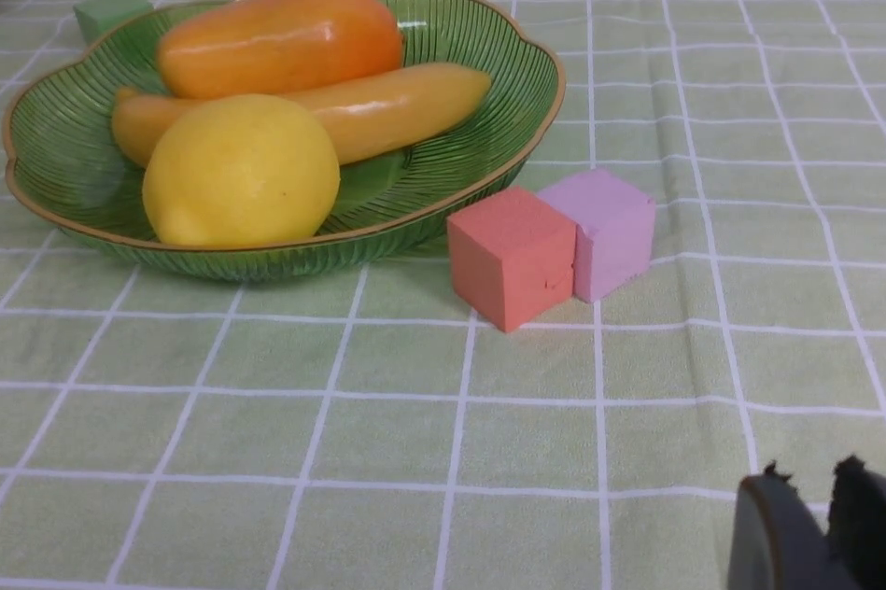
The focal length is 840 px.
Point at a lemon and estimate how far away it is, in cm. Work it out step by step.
Pixel: (242, 174)
Opposite edges: (145, 175), (338, 166)
Size in pixels = √((338 - 145)² + (175 - 166)²) = 193 px
Physical size ≈ 7.2 cm
Depth = focal length · physical size / size in pixels = 840 · 7.2 / 193 = 31.3 cm
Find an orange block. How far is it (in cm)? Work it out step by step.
Pixel: (512, 239)
Opposite edges: (453, 289), (572, 221)
Size in pixels = √((572 - 453)² + (289 - 221)²) = 137 px
Physical size ≈ 5.4 cm
Depth = focal length · physical size / size in pixels = 840 · 5.4 / 137 = 33.1 cm
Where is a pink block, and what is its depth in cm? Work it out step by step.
Pixel: (591, 197)
Opposite edges: (586, 172), (626, 281)
Size in pixels = √((626 - 586)² + (281 - 172)²) = 116 px
Physical size ≈ 4.6 cm
Depth = focal length · physical size / size in pixels = 840 · 4.6 / 116 = 33.3 cm
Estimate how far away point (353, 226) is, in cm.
37.4
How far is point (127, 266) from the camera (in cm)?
36.2
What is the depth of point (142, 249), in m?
0.310
